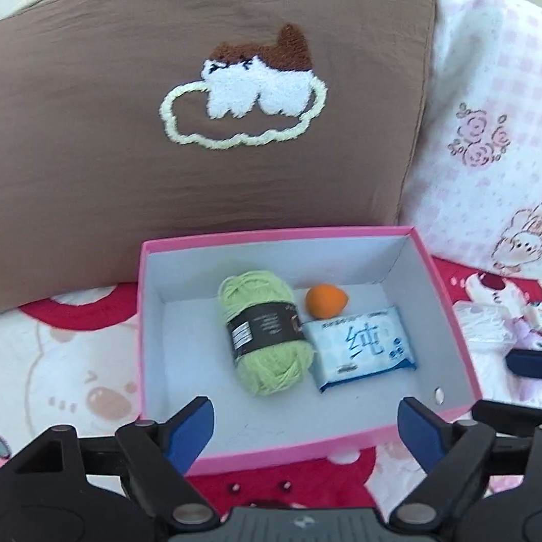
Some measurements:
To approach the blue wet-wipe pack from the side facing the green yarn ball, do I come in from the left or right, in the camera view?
left

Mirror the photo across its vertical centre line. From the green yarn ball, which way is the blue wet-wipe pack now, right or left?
left

